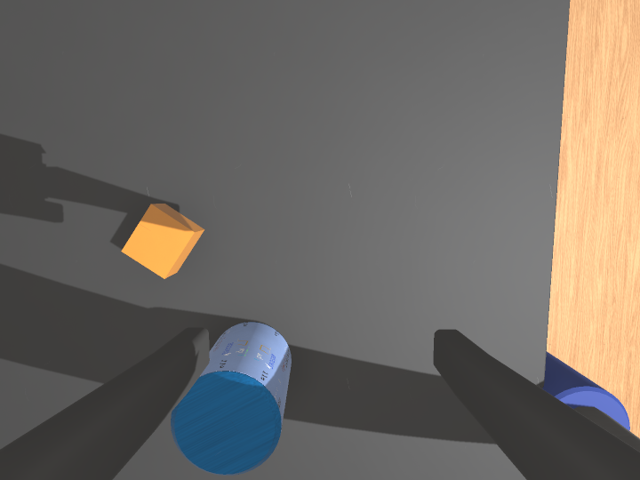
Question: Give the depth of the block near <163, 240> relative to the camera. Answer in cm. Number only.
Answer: 31.7

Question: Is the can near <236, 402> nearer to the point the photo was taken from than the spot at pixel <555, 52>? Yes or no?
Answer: Yes

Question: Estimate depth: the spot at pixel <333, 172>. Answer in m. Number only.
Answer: 0.341

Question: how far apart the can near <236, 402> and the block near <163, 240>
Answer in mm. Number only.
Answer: 148

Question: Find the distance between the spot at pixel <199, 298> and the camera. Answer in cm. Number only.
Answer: 35.2

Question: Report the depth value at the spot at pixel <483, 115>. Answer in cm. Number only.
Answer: 33.7

